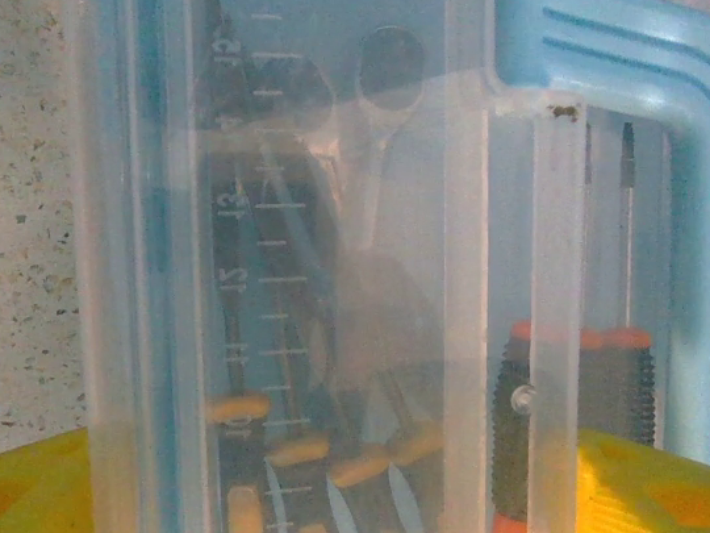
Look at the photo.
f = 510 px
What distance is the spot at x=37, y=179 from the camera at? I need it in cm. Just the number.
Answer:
16.2
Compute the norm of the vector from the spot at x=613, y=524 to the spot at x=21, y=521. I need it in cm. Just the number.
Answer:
7.8
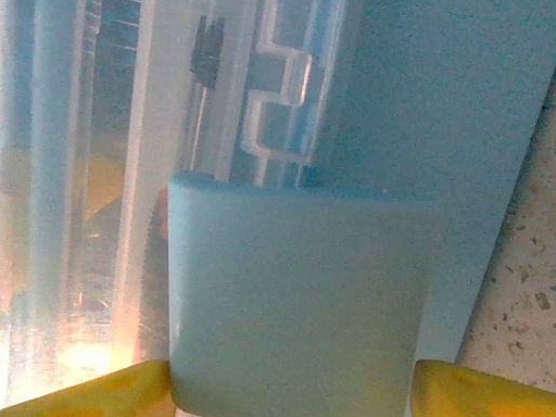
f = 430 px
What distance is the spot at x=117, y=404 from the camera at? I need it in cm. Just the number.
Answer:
7.0
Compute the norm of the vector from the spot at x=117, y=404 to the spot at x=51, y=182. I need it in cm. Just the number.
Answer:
4.5
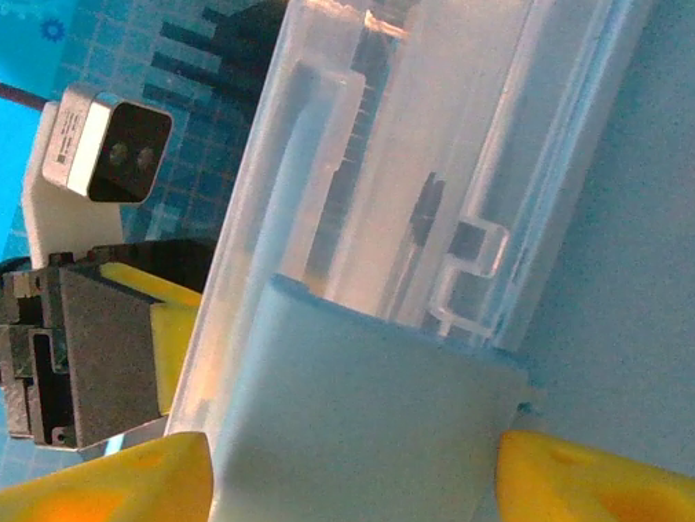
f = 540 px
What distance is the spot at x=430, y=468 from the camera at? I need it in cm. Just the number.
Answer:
9.3
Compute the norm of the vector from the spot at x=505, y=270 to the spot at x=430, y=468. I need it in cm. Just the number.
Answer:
4.1
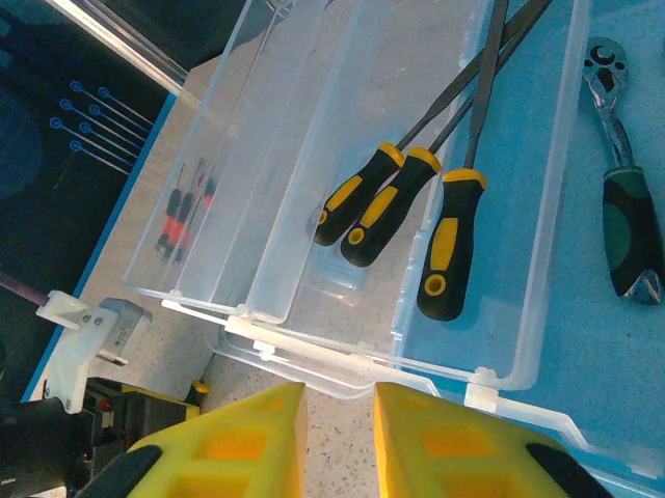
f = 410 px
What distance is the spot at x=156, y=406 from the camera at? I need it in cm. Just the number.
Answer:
28.6
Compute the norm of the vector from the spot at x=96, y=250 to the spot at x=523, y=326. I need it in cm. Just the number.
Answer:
75.4
